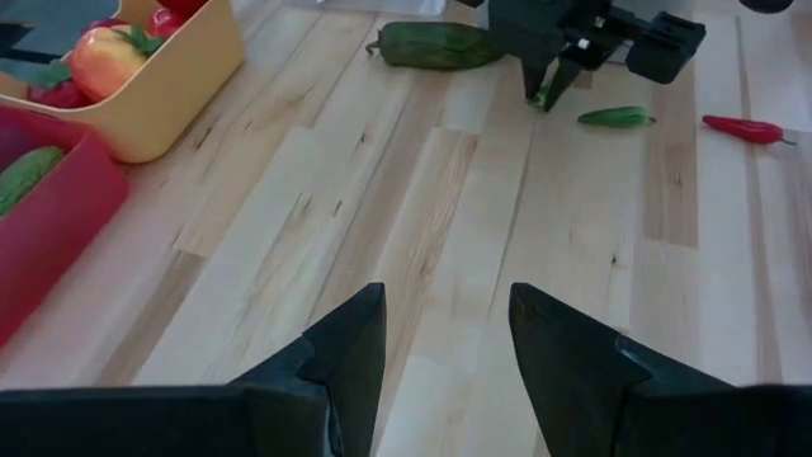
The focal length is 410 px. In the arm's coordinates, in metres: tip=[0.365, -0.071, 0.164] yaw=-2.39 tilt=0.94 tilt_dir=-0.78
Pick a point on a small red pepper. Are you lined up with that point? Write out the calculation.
Small red pepper: pixel (756, 132)
Where the gripper would land if lowered straight down: (441, 417)
Gap right in the picture ≈ 0.263 m
Gap up in the picture ≈ 0.206 m
Picture right, in the arm's axes = (cos(yaw), sin(yaw)) = (cos(-2.39), sin(-2.39)) = (-0.731, -0.683)
Picture up, in the arm's axes = (-sin(yaw), cos(yaw)) = (0.683, -0.731)
Move = gap right × picture right + gap up × picture up = 0.263 × (-0.731, -0.683) + 0.206 × (0.683, -0.731) = (-0.052, -0.330) m
Target = tip + move = (0.365, -0.071) + (-0.052, -0.330) = (0.313, -0.401) m
Distance to move = √((-0.052)² + (-0.330)²) = 0.334 m
Lined up (within 0.02 m)? 0.334 ≥ 0.02, so no
